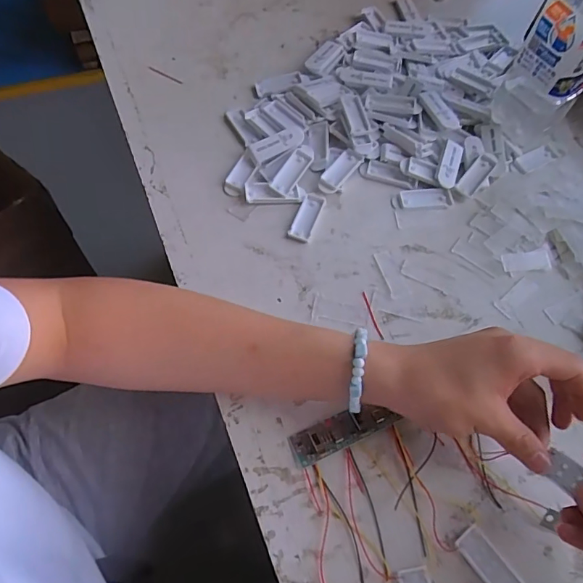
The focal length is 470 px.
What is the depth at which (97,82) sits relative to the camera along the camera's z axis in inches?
65.46

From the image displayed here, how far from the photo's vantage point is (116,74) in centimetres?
52.0

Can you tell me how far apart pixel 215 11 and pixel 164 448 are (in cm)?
51.8

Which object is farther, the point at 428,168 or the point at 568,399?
the point at 428,168

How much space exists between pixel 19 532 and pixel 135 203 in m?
1.810

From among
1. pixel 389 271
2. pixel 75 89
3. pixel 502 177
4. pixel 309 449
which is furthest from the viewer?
pixel 75 89

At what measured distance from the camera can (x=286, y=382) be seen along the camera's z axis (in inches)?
12.61

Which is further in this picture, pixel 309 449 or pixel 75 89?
pixel 75 89

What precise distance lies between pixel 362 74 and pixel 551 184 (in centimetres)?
22.8

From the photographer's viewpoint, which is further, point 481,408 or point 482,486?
point 482,486

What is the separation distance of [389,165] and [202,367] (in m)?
0.283

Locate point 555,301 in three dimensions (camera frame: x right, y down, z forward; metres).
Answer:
(0.238, 0.009, 0.422)

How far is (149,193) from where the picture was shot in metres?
0.455

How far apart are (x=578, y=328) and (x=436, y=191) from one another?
17.9 centimetres

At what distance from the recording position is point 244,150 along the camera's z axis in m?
0.476

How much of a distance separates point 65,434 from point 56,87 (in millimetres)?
1588

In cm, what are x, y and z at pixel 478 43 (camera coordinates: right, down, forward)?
(21.9, -29.0, 54.7)

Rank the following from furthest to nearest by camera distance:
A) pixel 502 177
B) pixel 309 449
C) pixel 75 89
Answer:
1. pixel 75 89
2. pixel 502 177
3. pixel 309 449

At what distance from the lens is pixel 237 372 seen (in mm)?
321

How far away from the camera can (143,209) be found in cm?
196.6

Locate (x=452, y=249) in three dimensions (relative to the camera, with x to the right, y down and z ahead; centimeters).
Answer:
(15.1, -3.9, 44.0)

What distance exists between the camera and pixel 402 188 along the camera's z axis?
18.39 inches

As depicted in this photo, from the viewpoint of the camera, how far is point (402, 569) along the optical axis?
0.316 metres
